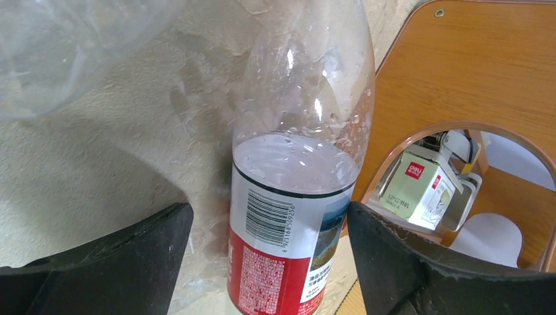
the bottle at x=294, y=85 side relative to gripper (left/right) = right
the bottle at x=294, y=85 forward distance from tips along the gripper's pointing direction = 52 mm
